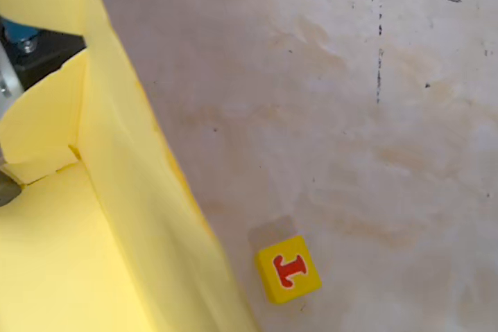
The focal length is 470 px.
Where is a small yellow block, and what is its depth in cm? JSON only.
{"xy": [287, 271], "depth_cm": 26.9}
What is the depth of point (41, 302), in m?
0.276
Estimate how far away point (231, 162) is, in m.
0.312
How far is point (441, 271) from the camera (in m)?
0.290
